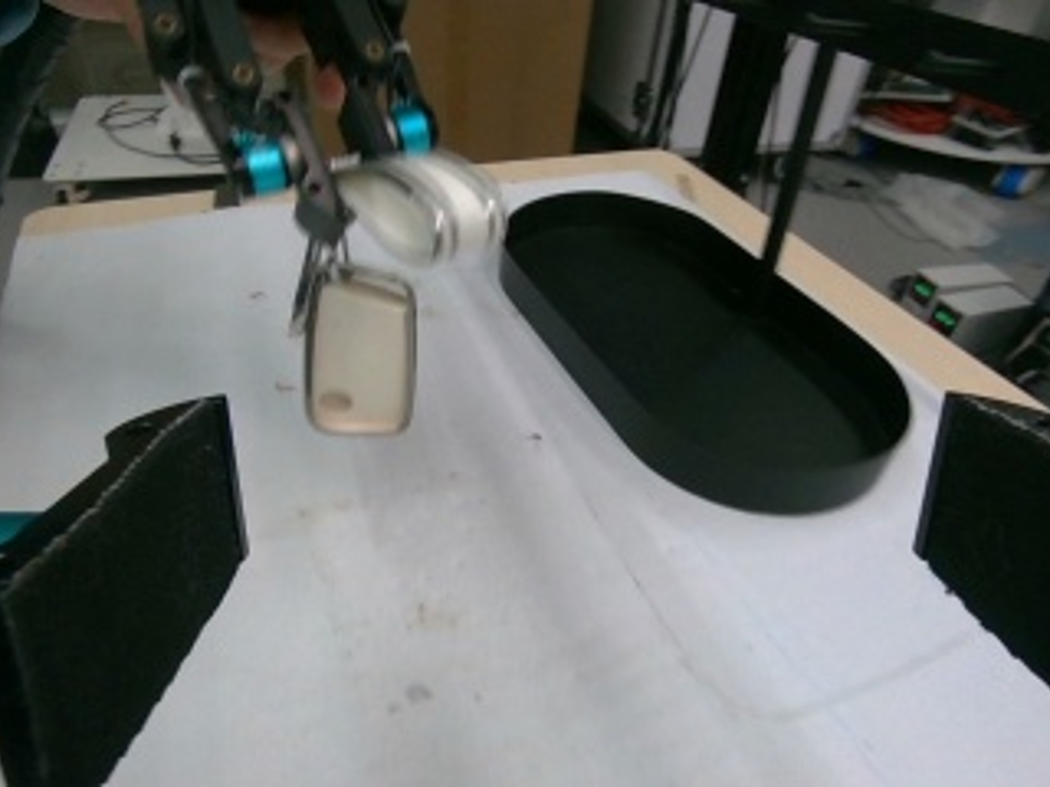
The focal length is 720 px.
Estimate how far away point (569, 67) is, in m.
1.426
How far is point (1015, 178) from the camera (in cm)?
241.4
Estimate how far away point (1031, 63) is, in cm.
26.1
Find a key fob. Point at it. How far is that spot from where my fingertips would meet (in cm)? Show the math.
Where the fingertips would meet: at (558, 434), depth: about 11.2 cm
Key fob: at (359, 342), depth: about 23.9 cm
Forward = object depth - fingertip depth = 23.9 - 11.2 = 12.7 cm
Right of the fingertips: about -5.6 cm
Down from the fingertips: about -2.3 cm
Straight-line distance = sqrt(forward^2 + right^2 + down^2) = sqrt(12.7^2 + (-5.6)^2 + (-2.3)^2) = 14.1 cm
